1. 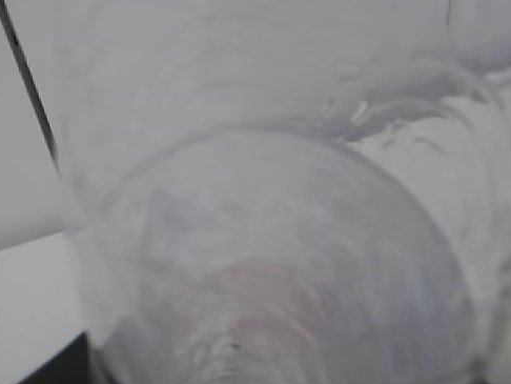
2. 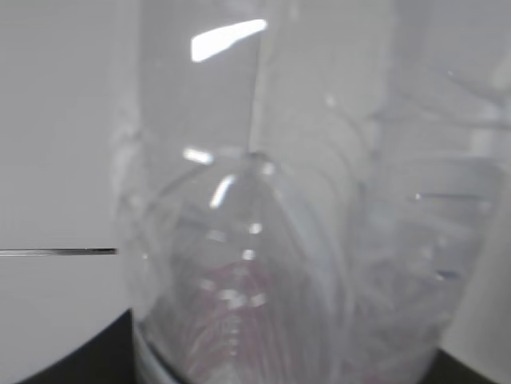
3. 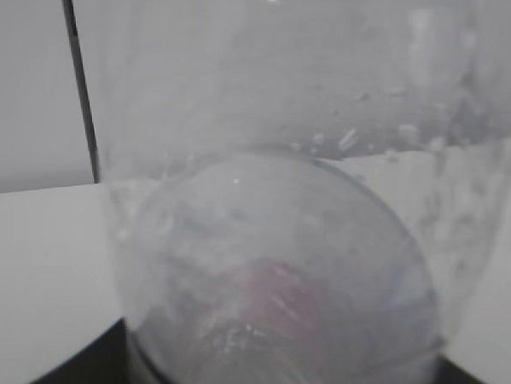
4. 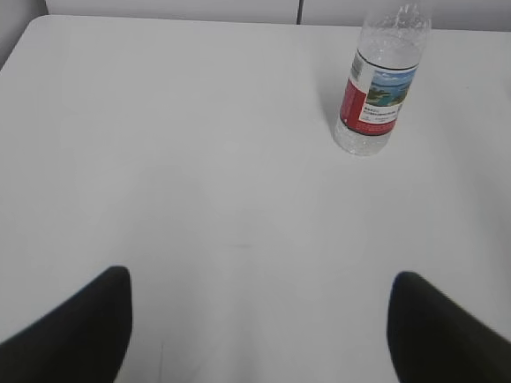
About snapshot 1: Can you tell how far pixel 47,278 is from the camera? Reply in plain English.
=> Depth: 370mm.
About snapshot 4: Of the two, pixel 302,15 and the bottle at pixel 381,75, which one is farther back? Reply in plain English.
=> It's pixel 302,15.
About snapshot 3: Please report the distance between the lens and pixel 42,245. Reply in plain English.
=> Looks like 277mm.
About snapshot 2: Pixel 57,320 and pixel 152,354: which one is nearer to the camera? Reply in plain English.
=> I'd say pixel 152,354.
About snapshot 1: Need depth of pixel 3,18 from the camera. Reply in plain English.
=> About 351mm.
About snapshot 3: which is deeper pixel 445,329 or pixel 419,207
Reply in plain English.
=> Pixel 419,207 is farther.
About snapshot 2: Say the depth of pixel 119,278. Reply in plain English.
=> Depth: 402mm.
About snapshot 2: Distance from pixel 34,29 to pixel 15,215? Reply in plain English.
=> About 183mm apart.
